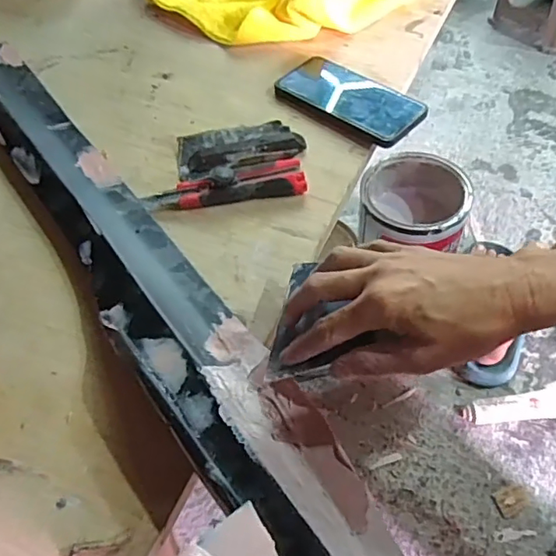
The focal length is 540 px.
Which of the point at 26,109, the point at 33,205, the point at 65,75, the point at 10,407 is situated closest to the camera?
the point at 10,407

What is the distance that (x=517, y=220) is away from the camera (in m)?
1.006

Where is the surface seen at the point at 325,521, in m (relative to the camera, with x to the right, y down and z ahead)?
(0.030, 0.150, 0.324)

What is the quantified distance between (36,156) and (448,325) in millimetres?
445

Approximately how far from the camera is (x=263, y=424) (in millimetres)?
367

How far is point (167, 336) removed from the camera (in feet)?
1.348

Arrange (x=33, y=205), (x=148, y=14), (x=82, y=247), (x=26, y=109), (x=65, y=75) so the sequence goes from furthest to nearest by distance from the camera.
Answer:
(x=148, y=14), (x=65, y=75), (x=26, y=109), (x=33, y=205), (x=82, y=247)

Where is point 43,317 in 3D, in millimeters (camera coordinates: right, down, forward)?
(-199, 34, 463)

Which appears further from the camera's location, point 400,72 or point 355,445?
point 355,445

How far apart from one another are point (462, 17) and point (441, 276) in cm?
137.0

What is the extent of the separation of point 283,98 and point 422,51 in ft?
0.639

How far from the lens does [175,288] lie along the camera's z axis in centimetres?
45.0

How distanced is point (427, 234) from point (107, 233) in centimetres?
45.7

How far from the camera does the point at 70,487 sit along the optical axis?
0.373 meters

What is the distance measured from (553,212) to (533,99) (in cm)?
35.4

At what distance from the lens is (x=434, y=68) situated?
1.313 metres

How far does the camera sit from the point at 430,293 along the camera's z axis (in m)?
0.317

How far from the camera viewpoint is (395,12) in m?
0.718

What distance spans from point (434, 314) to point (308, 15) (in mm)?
489

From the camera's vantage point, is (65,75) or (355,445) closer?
(65,75)

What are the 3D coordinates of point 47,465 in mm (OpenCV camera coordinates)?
(-163, 133, 384)

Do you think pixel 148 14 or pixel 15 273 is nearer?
pixel 15 273

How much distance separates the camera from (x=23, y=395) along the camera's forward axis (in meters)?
0.416
